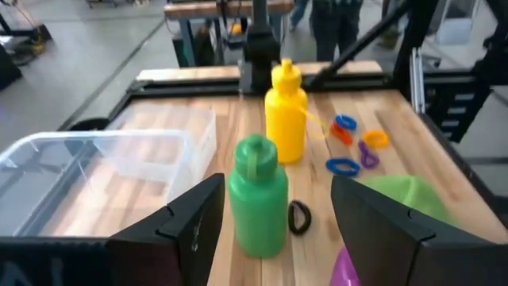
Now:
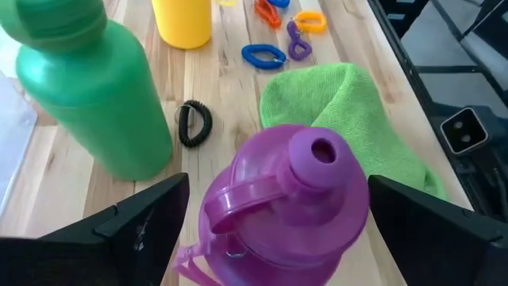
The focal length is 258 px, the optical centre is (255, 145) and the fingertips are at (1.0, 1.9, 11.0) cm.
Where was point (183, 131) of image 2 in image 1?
[291, 222]
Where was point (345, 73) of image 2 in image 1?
[411, 182]
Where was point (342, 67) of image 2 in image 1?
[408, 179]
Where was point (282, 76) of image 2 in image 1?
[361, 183]
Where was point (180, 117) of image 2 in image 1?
[288, 212]
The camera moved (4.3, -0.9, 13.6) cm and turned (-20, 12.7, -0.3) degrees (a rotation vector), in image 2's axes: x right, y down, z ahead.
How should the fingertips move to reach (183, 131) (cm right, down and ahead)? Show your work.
Same point in image 1: (291, 222)
Lens distortion: small
Corrected for the turn = (291, 222) rotated by (20, -12.7, 0.3) degrees = (233, 129)
Disparity in x = 233 - 183 = 50 px
Pixels from centre = 233 - 255 = -22 px
Depth = (focal length * move right - pixels from centre * move ahead) / disparity = (258 * 4.3 - (-22) * 13.6) / 50 = (1109.4 - (-299.2)) / 50 = 1408.6 / 50 = 28.2 cm
Right of the camera = (x - centre x) * depth / focal length = (183 - 255) * 28.2 / 258 = -7.9 cm
Down from the camera = (y - centre y) * depth / focal length = (131 - 145) * 28.2 / 258 = -1.5 cm
Offset = (right, down, depth) - fingertips = (-7.9, -1.5, 28.2) - (1.0, 1.9, 11.0) = (-8.9, -3.4, 17.2) cm
Is that point where the fingertips would close? no
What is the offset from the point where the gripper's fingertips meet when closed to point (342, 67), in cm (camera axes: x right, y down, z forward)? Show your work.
Same point in image 1: (408, 179)
Lens distortion: small
Corrected for the turn = (408, 179) rotated by (20, -12.7, 0.3) degrees = (340, 89)
Disparity in y = 89 - 67 = 22 px
Pixels from centre = 89 - 145 = -56 px
Depth = (focal length * move down - pixels from centre * move ahead) / disparity = (258 * (-0.9) - (-56) * 13.6) / 22 = (-232.2 - (-761.6)) / 22 = 529.4 / 22 = 24.1 cm
Right of the camera = (x - centre x) * depth / focal length = (342 - 255) * 24.1 / 258 = 8.1 cm
Down from the camera = (y - centre y) * depth / focal length = (67 - 145) * 24.1 / 258 = -7.3 cm
Offset = (right, down, depth) - fingertips = (8.1, -7.3, 24.1) - (1.0, 1.9, 11.0) = (7.1, -9.2, 13.1) cm
Is that point where the fingertips would close? no
